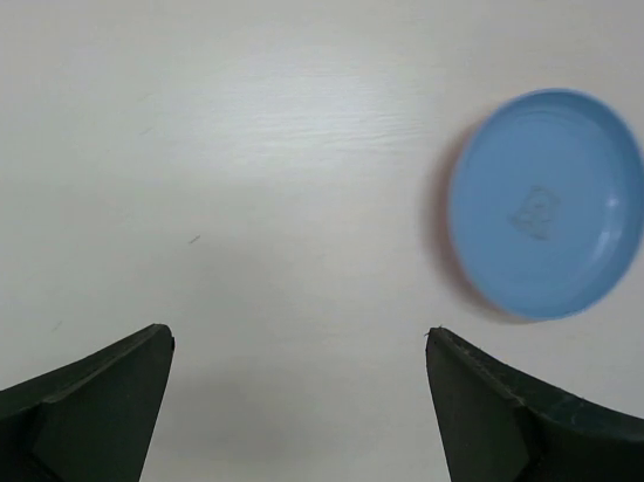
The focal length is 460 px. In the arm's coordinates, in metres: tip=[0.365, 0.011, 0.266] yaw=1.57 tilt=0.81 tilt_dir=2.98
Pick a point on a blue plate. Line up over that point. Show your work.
Blue plate: at (549, 192)
Going straight down, the gripper lands at: (260, 278)
Offset right in the image ≈ 0.261 m
Offset up in the image ≈ 0.077 m
Image right, in the arm's axes = (cos(yaw), sin(yaw)) = (cos(1.57), sin(1.57)) = (0.001, 1.000)
Image up, in the arm's axes = (-sin(yaw), cos(yaw)) = (-1.000, 0.001)
Move = offset right × image right + offset up × image up = 0.261 × (0.001, 1.000) + 0.077 × (-1.000, 0.001) = (-0.077, 0.261) m
New position = tip + move = (0.365, 0.011) + (-0.077, 0.261) = (0.288, 0.272) m
Length of the move = √((-0.077)² + 0.261²) = 0.272 m
Lined up already (within 0.02 m)? 0.272 ≥ 0.02, so no
